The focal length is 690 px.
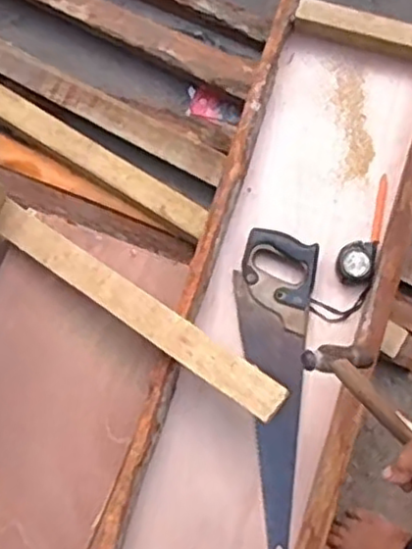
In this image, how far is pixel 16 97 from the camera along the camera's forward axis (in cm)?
134.7

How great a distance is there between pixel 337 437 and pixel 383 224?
34.1 cm

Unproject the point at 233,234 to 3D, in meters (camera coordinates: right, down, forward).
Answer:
(0.046, -0.064, 1.120)

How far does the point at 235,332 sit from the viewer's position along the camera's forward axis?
107.0 cm

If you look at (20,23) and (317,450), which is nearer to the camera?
(317,450)

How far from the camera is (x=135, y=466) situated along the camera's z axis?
1025 millimetres

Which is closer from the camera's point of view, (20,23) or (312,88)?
(312,88)

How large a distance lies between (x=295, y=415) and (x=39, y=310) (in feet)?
1.452

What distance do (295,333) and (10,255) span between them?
1.595ft

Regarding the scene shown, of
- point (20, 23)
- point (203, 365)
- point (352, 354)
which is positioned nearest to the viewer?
point (352, 354)

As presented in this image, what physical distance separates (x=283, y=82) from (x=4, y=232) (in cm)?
51.7

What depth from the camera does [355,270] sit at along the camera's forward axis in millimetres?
1063

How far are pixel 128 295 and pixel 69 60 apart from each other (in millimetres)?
649

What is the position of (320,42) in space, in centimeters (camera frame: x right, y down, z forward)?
(19.2, -38.8, 115.8)

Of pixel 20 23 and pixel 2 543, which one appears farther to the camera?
pixel 20 23

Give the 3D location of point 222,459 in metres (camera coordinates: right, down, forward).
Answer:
(0.026, 0.286, 1.073)

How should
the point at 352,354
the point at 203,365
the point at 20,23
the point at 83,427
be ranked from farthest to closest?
1. the point at 20,23
2. the point at 83,427
3. the point at 203,365
4. the point at 352,354

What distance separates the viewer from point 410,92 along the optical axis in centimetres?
111.8

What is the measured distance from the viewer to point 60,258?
1.071 meters

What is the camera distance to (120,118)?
131.8 centimetres

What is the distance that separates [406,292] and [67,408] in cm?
62.3

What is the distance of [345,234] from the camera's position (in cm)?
110.9

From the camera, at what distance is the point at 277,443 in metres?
1.050
